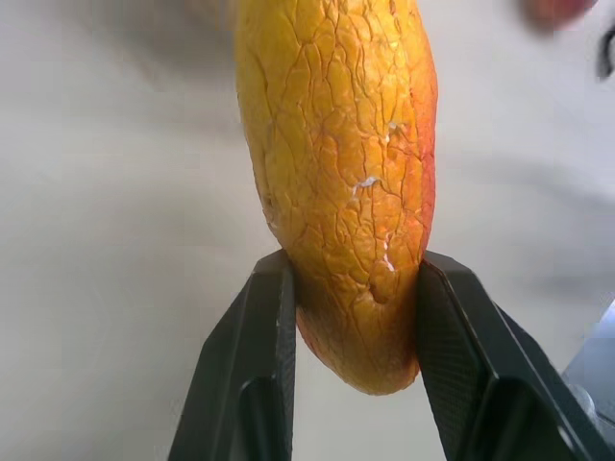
Distance of the spot at (416, 368) from the lens? Roughly is fine. Tell me briefly.
Answer: It's roughly 0.09 metres from the lens.
Distance of the spot at (284, 199) from the lens? Roughly is fine. Tell me briefly.
Answer: It's roughly 0.08 metres from the lens.
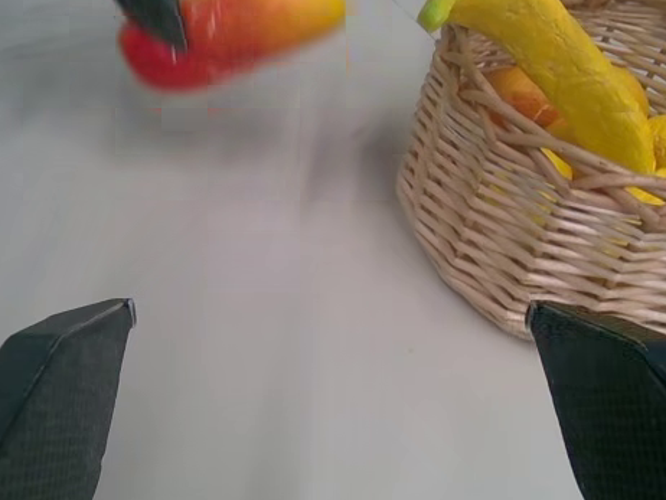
Distance of the spot at (340, 100) from the lens? Roughly is fine. Tell me briefly.
Answer: It's roughly 0.40 metres from the lens.
Distance of the spot at (503, 237) from the lens? Roughly is fine. Tell me briefly.
Answer: It's roughly 0.26 metres from the lens.
